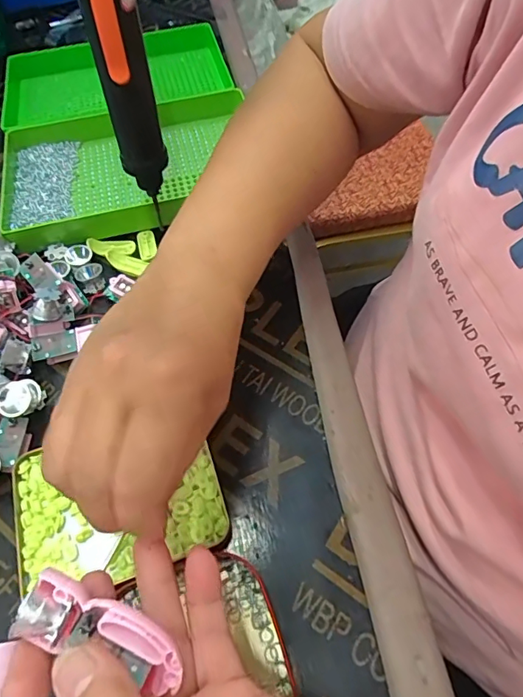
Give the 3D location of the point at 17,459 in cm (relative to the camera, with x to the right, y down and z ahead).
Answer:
(-16.2, 7.2, 32.7)

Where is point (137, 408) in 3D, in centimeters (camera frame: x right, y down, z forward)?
(-5.2, 2.4, 20.6)

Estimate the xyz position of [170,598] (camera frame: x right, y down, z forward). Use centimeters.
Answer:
(-4.1, 11.0, 23.2)

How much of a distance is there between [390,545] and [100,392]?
0.663ft

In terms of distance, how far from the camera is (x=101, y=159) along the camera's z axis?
47.6 centimetres

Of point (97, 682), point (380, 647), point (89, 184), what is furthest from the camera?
point (89, 184)

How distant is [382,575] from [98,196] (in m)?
0.39

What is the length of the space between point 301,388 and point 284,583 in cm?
12.6

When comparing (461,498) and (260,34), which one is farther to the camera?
(260,34)

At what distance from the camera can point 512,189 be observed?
217 millimetres

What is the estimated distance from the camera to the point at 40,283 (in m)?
0.38

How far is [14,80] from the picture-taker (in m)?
0.53

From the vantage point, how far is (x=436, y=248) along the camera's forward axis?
252mm

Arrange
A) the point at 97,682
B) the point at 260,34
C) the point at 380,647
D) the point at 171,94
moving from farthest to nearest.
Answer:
the point at 260,34, the point at 171,94, the point at 380,647, the point at 97,682

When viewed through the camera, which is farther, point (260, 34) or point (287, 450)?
point (260, 34)

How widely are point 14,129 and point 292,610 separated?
480mm

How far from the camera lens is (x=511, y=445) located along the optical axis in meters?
0.24

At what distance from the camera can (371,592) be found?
0.30m

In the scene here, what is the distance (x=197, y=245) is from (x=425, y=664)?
258 mm

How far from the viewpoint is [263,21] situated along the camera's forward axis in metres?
0.84

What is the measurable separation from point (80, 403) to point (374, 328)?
0.28 metres

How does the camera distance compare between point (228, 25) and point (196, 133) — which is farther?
point (228, 25)

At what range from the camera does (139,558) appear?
232 mm
